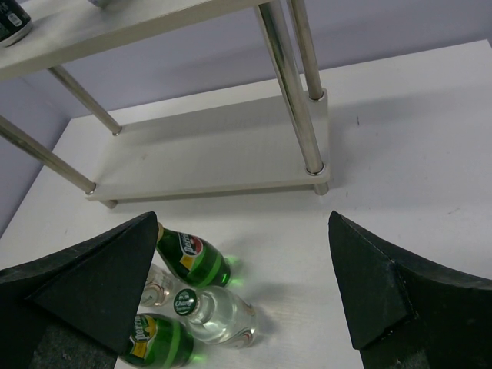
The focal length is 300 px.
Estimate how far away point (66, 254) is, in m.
0.092
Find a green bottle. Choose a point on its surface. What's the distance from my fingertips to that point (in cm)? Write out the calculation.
Where the fingertips would meet: at (241, 220), depth ≈ 14.9 cm
Green bottle: at (192, 259), depth ≈ 40.0 cm
Forward = object depth - fingertip depth = 40.0 - 14.9 = 25.1 cm
Right of the fingertips ≈ -7.4 cm
Down from the fingertips ≈ 8.3 cm
Total distance = √(forward² + right² + down²) = √(25.1² + (-7.4)² + 8.3²) = 27.5 cm
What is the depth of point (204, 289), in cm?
34.0
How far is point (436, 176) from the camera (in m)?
0.460
